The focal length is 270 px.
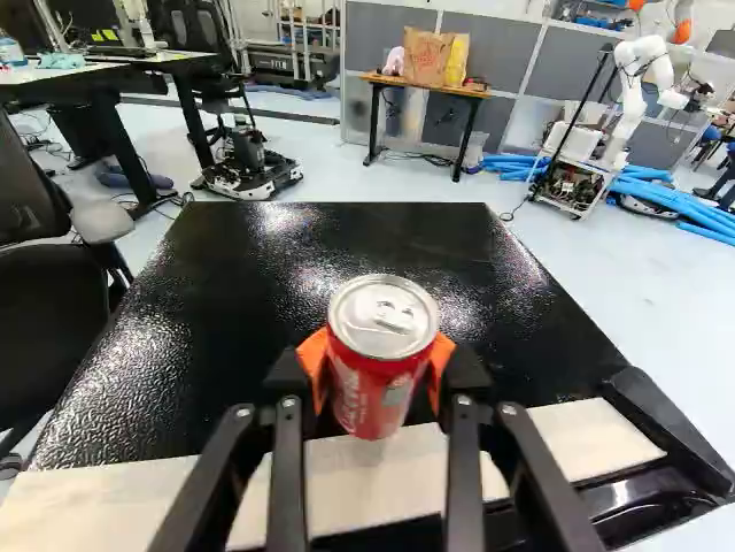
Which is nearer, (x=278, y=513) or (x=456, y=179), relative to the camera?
(x=278, y=513)

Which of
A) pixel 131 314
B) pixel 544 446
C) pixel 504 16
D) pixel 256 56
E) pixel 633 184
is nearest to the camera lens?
pixel 544 446

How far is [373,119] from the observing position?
2.66m

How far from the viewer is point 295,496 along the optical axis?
88 millimetres

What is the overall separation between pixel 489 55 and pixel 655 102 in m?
1.60

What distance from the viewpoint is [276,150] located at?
2875 millimetres

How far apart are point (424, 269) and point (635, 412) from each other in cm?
22.3

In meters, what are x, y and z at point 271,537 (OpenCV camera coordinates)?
(-0.031, 0.073, 0.077)

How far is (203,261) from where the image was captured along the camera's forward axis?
30.8 cm

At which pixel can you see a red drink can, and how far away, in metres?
(373, 397), 0.133 metres

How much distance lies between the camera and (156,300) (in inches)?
10.29

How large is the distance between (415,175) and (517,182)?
1.08 meters

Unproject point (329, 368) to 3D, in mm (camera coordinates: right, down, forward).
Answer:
(-28, 48, 158)

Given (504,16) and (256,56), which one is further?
(256,56)

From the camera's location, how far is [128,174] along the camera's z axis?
1621 millimetres

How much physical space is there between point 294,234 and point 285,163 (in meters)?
2.21

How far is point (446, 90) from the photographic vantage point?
86.07 inches

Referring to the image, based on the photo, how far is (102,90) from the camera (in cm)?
136.0

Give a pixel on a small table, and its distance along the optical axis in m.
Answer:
(425, 86), 2.208 m
